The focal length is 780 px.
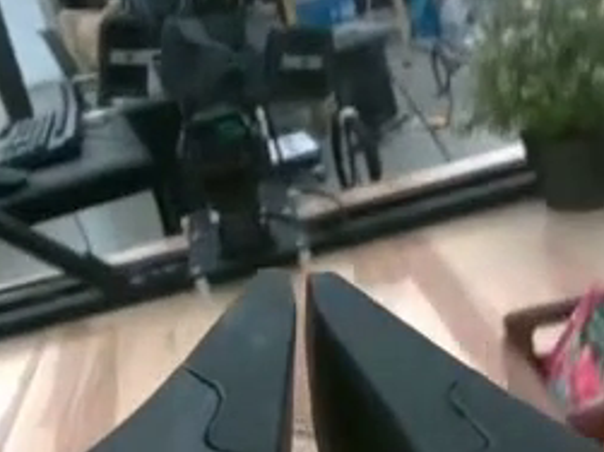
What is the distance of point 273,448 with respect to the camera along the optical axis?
0.209 feet

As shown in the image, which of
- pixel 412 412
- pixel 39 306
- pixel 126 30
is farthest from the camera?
pixel 39 306

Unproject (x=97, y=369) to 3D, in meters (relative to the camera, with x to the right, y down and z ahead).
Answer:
(-0.180, 0.125, 0.682)

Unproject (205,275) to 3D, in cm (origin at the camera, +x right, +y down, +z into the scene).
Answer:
(-9.8, 4.8, 78.5)

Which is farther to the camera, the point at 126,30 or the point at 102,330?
the point at 102,330

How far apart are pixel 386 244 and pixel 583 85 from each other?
0.240 meters

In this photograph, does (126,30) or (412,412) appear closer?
(412,412)

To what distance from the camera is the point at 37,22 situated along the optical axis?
4.292 meters

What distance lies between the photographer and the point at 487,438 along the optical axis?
65 mm

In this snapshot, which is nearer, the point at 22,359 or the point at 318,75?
the point at 318,75

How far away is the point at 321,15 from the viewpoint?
122.2 cm

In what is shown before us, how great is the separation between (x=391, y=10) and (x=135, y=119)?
12.360 ft

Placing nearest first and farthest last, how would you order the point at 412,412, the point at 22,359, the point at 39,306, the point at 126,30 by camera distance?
1. the point at 412,412
2. the point at 126,30
3. the point at 22,359
4. the point at 39,306

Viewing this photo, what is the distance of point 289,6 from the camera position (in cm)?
121.0

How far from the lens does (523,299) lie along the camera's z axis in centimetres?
63.4

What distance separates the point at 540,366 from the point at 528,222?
310mm

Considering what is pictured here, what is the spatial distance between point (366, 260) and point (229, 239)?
14.2cm

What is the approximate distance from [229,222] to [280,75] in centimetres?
22.0

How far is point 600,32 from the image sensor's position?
2.179 feet

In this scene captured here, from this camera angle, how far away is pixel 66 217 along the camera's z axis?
45.59 inches

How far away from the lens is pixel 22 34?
4.290 metres

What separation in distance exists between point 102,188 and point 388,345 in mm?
1129

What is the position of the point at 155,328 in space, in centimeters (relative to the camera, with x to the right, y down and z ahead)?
(-13.9, 9.5, 73.4)
